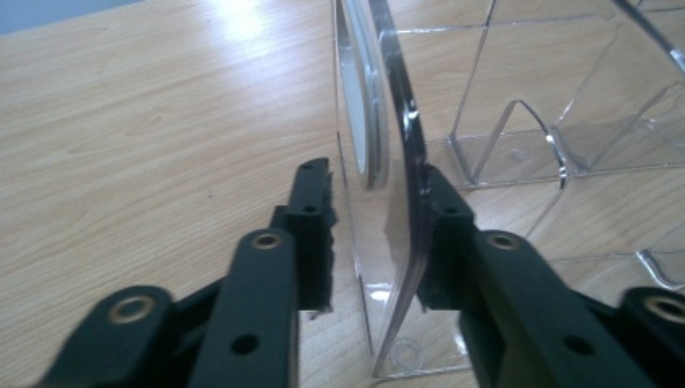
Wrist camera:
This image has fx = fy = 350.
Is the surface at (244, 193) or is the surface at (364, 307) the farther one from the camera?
the surface at (244, 193)
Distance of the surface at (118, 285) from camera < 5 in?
nope
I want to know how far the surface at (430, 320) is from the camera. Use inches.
7.0 in
